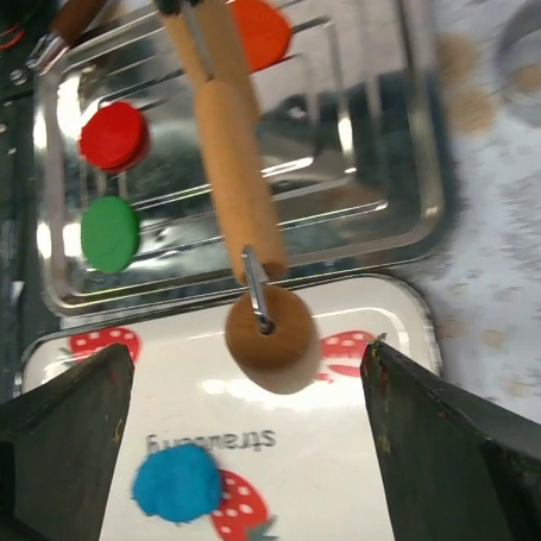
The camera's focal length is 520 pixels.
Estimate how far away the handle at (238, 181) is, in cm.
20.0
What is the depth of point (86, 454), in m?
0.110
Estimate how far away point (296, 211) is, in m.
0.376
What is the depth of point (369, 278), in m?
0.340
